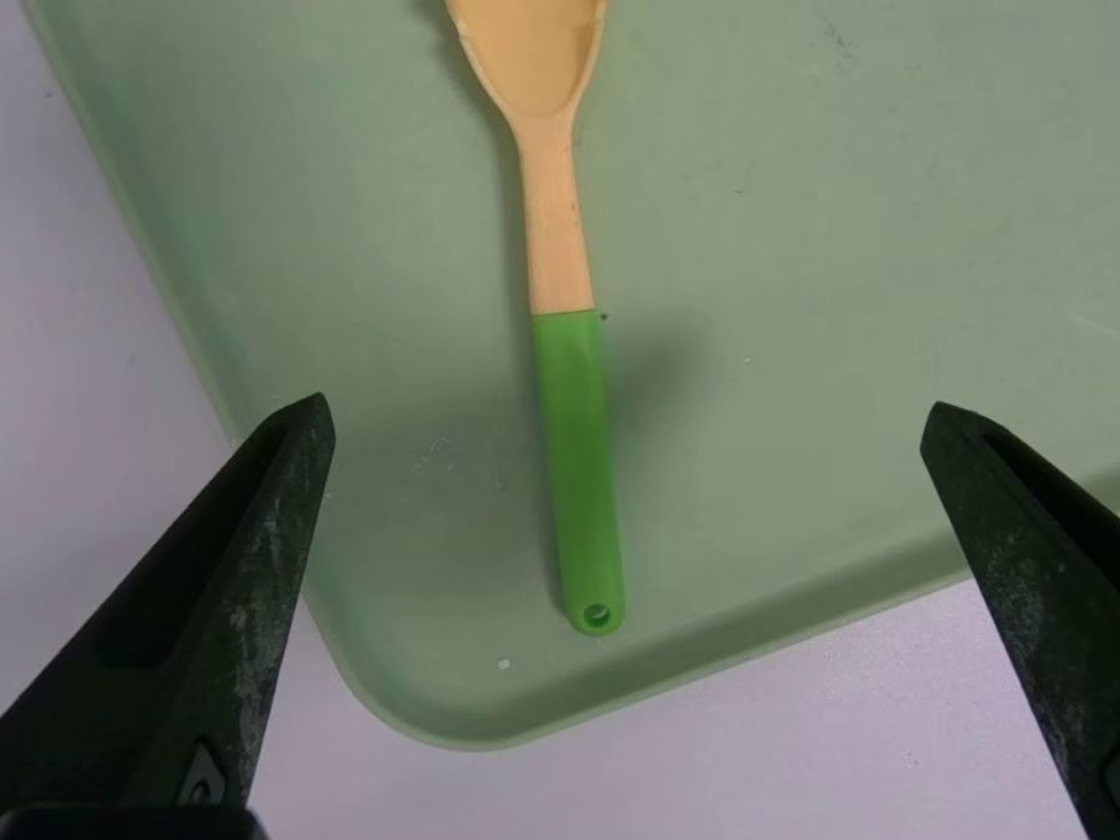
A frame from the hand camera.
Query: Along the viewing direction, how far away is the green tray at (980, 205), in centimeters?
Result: Depth: 18.0 centimeters.
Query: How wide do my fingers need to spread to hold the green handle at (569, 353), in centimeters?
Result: That'd be about 1.4 centimeters.
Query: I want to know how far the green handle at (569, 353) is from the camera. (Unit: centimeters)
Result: 17.3 centimeters, roughly.
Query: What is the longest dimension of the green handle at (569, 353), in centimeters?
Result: I make the green handle at (569, 353) about 7.5 centimeters.
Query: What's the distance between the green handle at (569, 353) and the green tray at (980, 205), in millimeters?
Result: Roughly 100 millimeters in a straight line.
